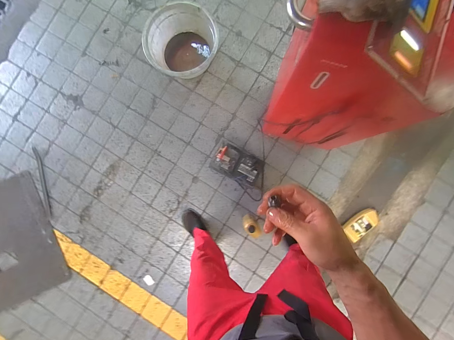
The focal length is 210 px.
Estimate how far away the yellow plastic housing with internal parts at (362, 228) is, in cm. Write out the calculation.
Endpoints: (346, 235), (376, 210)
True size ~ 23.0 cm
Size in the image = sqrt((376 - 346)**2 + (235 - 210)**2) = 39 px
Depth = focal length * true size / size in the image = 210 * 23.0 / 39 = 123.8 cm
